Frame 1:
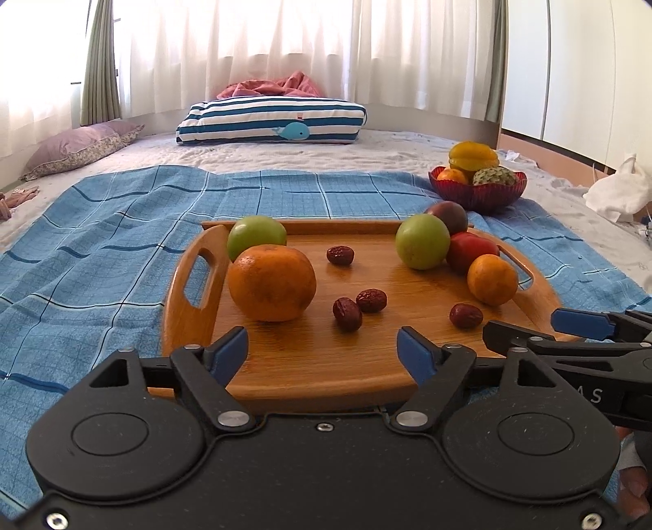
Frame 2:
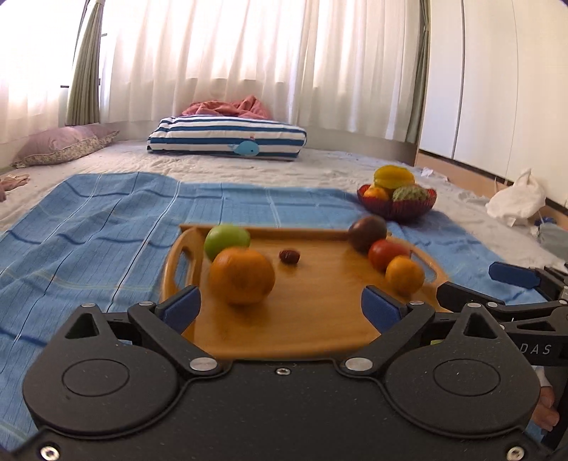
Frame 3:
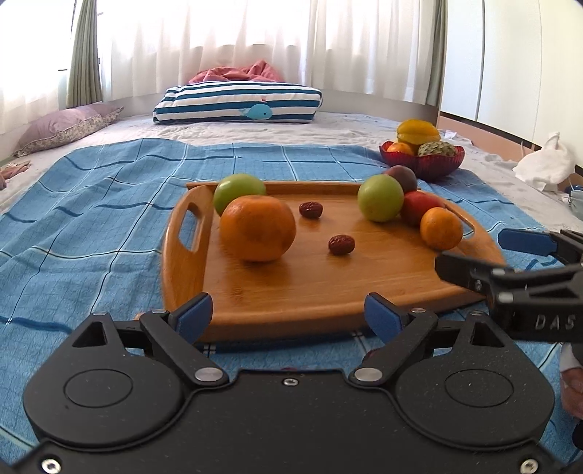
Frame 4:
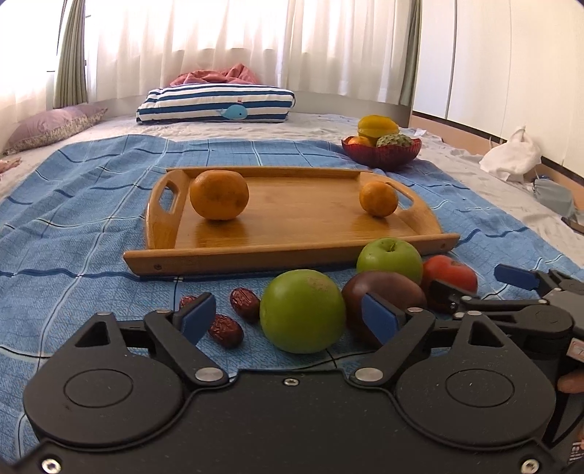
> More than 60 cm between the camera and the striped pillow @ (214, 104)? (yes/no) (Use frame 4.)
Yes.
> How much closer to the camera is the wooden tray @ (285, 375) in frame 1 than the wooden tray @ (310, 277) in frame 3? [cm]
4.2 cm.
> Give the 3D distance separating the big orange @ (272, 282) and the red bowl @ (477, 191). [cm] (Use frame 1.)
45.7 cm.
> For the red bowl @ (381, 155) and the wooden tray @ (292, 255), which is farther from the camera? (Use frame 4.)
The red bowl.
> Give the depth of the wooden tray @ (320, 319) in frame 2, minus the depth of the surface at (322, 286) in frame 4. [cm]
10.2 cm.
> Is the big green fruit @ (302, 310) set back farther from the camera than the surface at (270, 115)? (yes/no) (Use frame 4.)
No.
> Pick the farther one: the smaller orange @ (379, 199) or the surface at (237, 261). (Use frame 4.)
The smaller orange @ (379, 199).
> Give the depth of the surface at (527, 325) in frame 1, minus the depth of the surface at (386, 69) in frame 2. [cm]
-127.9 cm.
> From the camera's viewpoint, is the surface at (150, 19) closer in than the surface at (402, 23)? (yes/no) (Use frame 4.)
Yes.
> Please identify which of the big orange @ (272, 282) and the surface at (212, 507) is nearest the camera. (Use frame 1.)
The surface at (212, 507).
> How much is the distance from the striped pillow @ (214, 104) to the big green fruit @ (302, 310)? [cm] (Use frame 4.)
110.7 cm.
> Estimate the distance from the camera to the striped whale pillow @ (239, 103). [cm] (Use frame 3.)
99.1 cm.
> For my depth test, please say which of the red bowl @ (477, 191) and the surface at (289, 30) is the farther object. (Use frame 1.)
The surface at (289, 30).
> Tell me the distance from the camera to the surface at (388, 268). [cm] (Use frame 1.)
32.0 cm.
